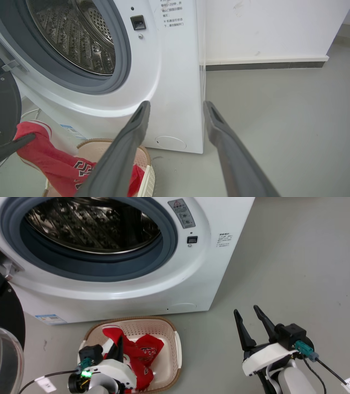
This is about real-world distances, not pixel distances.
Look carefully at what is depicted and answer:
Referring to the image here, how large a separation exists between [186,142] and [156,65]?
0.983ft

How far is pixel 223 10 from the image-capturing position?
0.674 meters

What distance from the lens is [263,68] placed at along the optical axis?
0.836 metres

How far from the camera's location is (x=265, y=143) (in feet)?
1.694

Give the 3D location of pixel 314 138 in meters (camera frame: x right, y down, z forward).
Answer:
(0.542, 0.157, 0.492)

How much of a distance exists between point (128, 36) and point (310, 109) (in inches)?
31.25

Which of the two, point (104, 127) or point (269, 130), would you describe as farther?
point (269, 130)

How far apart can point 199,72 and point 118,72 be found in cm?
18.8

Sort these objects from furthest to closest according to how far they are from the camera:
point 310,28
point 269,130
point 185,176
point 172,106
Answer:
1. point 310,28
2. point 269,130
3. point 185,176
4. point 172,106

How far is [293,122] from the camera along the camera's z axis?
555 mm

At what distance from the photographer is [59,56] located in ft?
1.409

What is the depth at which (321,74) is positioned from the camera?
2.364ft

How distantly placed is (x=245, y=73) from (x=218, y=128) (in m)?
0.887

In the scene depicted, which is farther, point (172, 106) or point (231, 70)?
point (231, 70)

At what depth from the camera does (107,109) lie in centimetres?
43.5

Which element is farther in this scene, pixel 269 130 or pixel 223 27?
pixel 223 27

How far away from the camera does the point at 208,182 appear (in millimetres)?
457

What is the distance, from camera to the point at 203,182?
460 millimetres

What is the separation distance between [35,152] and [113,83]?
0.650 feet

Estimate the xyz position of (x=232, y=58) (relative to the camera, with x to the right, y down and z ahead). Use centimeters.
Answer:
(36.9, -24.3, 84.6)

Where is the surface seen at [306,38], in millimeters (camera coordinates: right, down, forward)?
(696, -310, 671)

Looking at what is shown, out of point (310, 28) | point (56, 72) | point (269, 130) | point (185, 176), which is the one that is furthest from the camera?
point (310, 28)

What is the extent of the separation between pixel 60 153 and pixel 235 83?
819 millimetres
